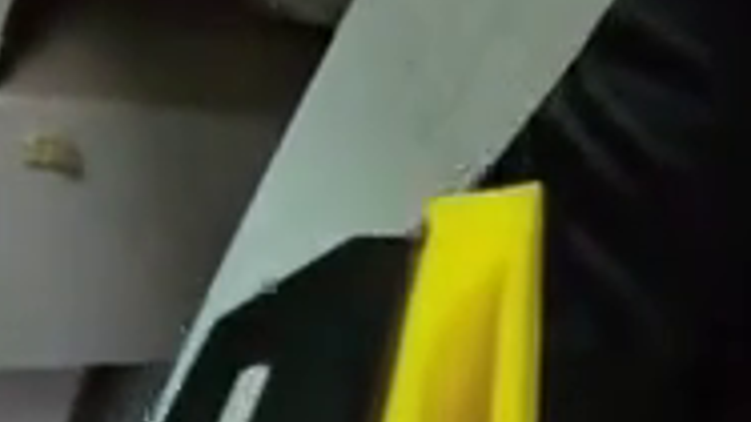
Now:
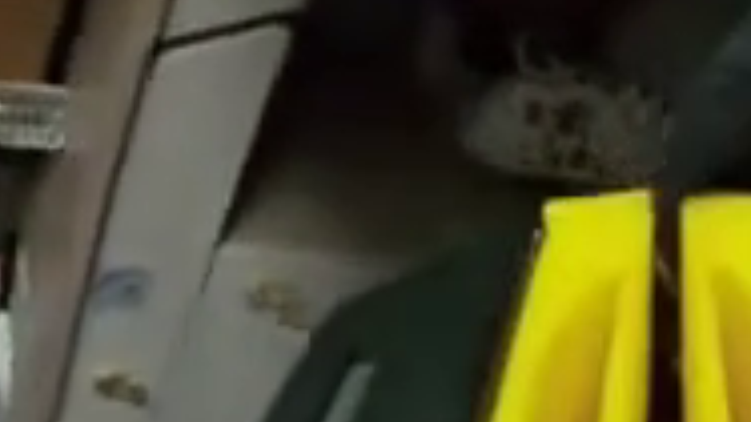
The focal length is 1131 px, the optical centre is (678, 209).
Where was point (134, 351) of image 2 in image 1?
out of view
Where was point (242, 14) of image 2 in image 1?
out of view
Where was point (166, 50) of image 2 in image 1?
out of view
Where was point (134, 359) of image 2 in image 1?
out of view
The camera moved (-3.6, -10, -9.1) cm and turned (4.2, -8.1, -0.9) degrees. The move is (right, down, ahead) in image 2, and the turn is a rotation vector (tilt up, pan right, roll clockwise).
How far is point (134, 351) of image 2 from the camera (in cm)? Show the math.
In image 1: out of view, so can't triangulate
Depth ≈ 133.6 cm
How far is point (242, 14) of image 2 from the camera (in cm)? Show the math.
In image 1: out of view, so can't triangulate
Depth ≈ 111.2 cm
